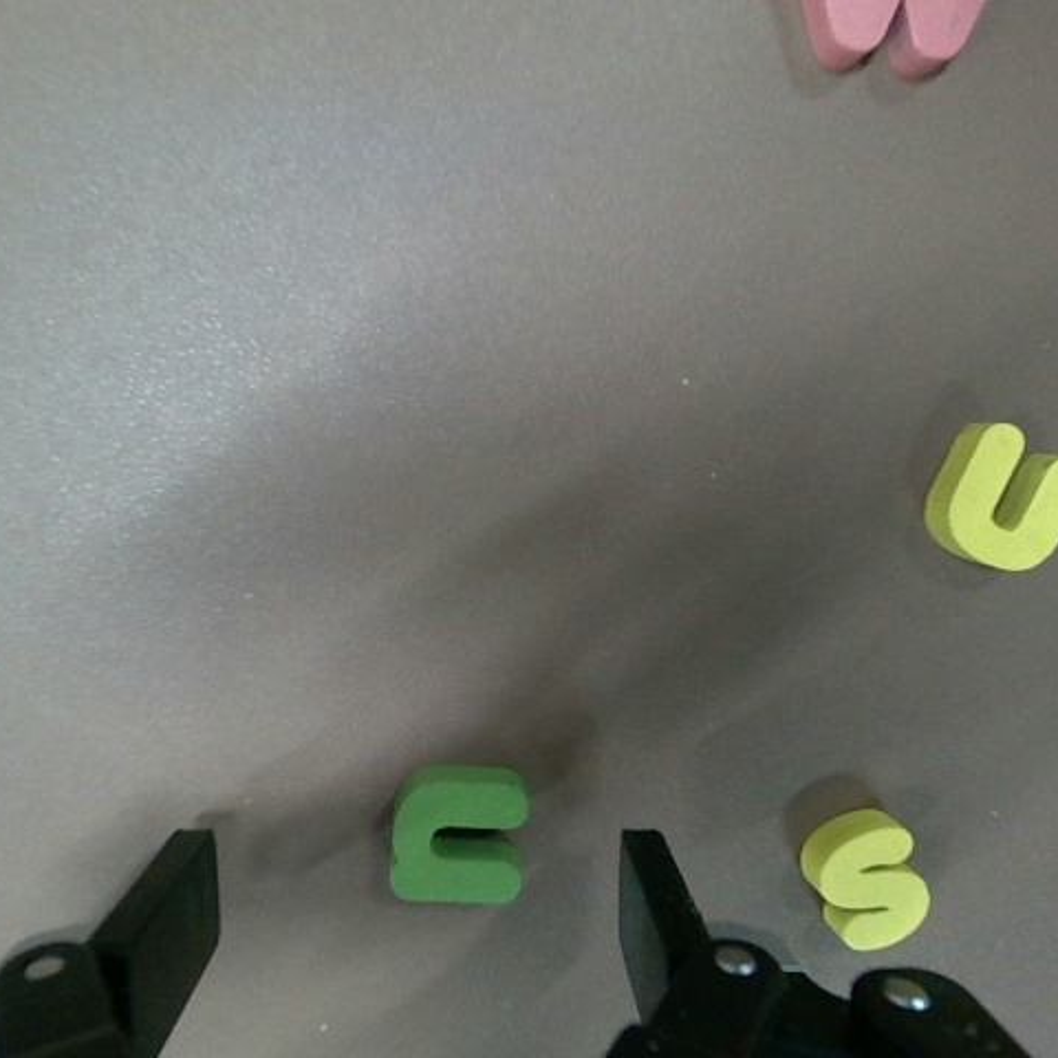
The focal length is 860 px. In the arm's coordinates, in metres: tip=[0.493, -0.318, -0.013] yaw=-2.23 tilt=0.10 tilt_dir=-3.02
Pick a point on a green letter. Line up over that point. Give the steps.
Green letter: at (459, 834)
Going straight down, the gripper lands at: (418, 861)
Gap right in the image ≈ 0.008 m
Gap up in the image ≈ 0.008 m
Image right, in the arm's axes = (cos(yaw), sin(yaw)) = (cos(-2.23), sin(-2.23)) = (-0.612, -0.790)
Image up, in the arm's axes = (-sin(yaw), cos(yaw)) = (0.790, -0.612)
Move = gap right * image right + gap up * image up = 0.008 * (-0.612, -0.790) + 0.008 * (0.790, -0.612) = (0.001, -0.011) m
Goal = tip + move = (0.493, -0.318) + (0.001, -0.011) = (0.494, -0.329) m
Distance to move = sqrt(0.001^2 + (-0.011)^2) = 0.011 m
Lined up before moving (within 0.02 m)? 0.011 < 0.02, so yes
